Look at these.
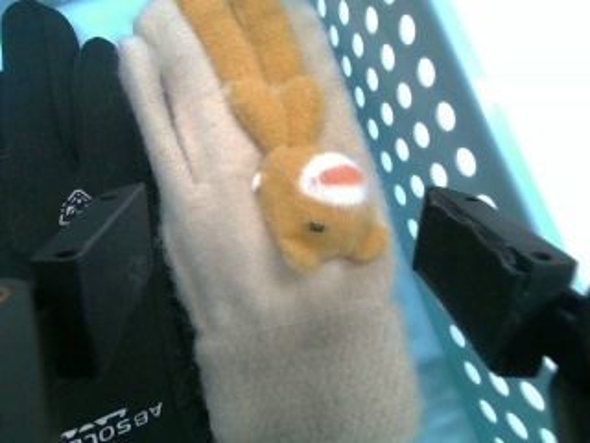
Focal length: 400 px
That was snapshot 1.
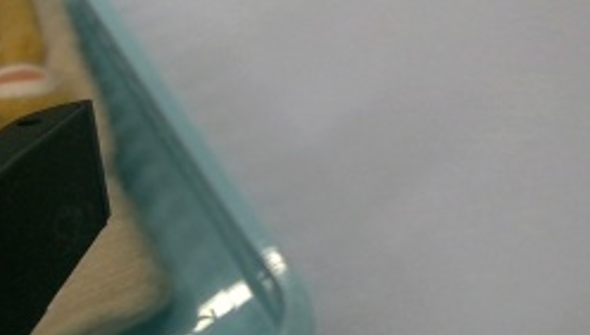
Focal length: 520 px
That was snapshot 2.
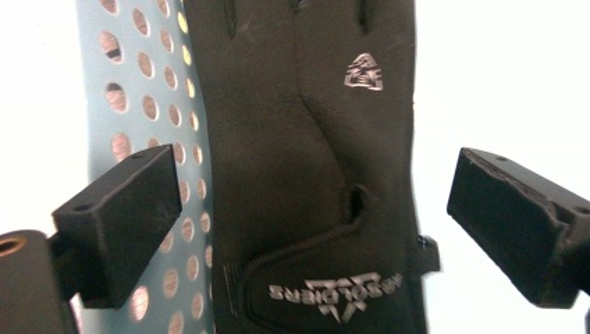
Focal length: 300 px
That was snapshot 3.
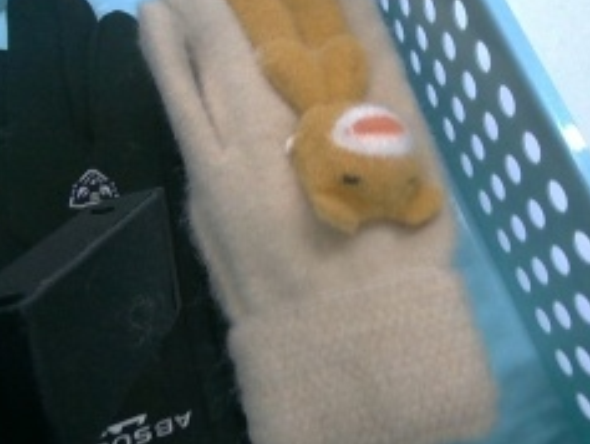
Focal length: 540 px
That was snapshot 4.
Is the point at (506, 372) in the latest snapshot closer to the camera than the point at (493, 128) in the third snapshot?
no
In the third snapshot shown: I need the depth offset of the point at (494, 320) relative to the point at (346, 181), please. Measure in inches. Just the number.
1.0
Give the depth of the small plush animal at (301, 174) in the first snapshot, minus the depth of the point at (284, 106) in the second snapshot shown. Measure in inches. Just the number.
-4.9
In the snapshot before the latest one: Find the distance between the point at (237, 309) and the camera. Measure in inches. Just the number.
4.6
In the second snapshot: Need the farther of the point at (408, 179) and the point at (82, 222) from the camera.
point at (408, 179)
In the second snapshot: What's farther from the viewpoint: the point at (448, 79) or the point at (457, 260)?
point at (448, 79)
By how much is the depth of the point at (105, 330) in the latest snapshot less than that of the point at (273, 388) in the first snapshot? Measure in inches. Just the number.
2.0
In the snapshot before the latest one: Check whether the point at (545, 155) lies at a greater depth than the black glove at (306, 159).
yes
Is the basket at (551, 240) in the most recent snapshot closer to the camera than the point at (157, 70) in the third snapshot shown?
no
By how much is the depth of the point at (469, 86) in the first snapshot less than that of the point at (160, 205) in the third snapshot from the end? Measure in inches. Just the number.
4.6
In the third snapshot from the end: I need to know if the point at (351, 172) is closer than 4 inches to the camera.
no
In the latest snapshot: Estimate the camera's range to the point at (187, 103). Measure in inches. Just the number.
6.8
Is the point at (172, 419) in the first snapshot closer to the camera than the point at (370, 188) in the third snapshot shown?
no
